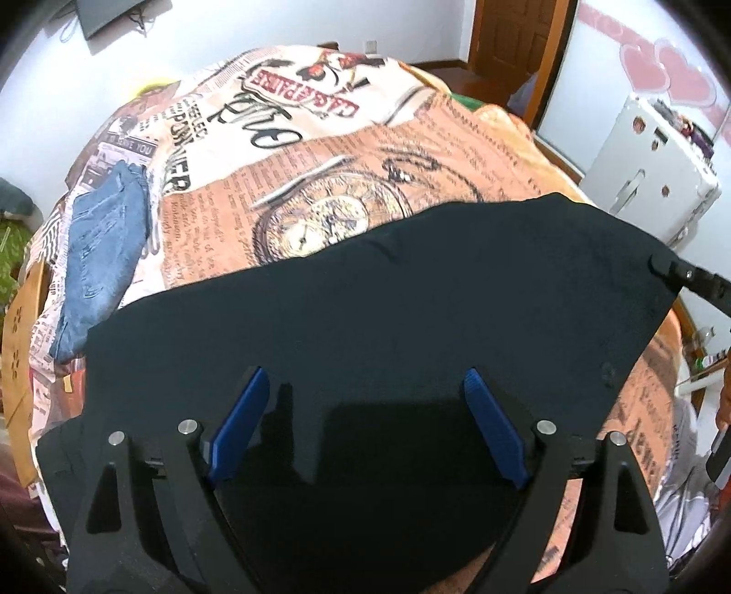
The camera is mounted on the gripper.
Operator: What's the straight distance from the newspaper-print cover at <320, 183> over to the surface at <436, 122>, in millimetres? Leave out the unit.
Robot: 192
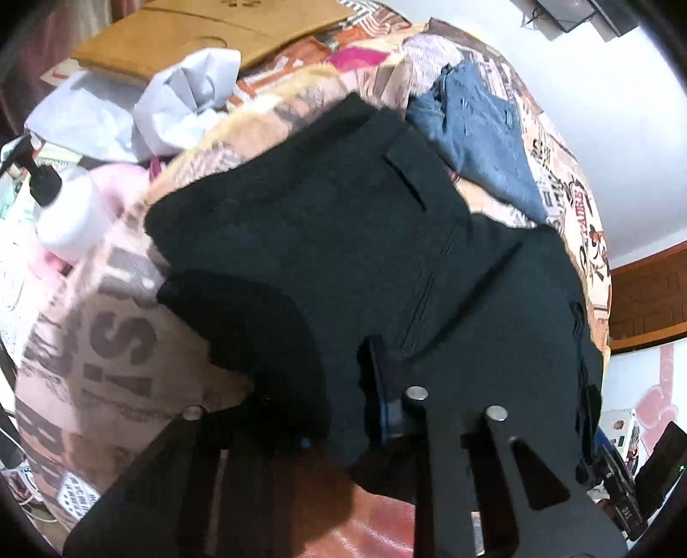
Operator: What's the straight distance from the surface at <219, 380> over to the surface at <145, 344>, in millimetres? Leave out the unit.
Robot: 33
